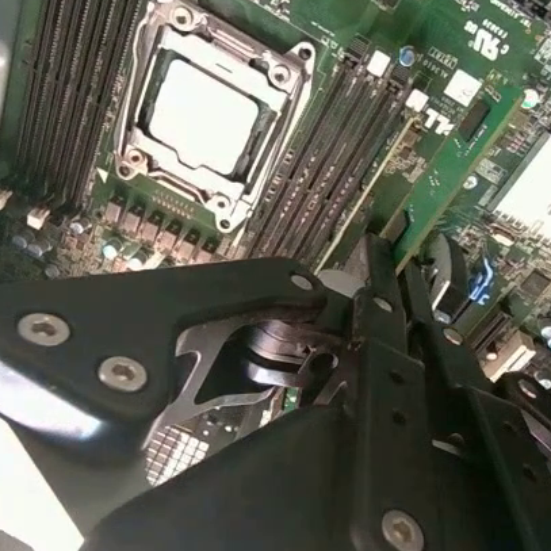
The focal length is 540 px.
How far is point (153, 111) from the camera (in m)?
0.245
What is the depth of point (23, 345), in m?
0.070
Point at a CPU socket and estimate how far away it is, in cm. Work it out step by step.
Position in the image: (215, 102)
Endpoints: (163, 185), (239, 31)
Size in pixels = √((239 - 163)² + (185 - 31)²) = 172 px
Real size ≈ 8.3 cm
Distance = focal length × real size / size in pixels = 540 × 8.3 / 172 = 26.1 cm
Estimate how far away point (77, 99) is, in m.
0.249
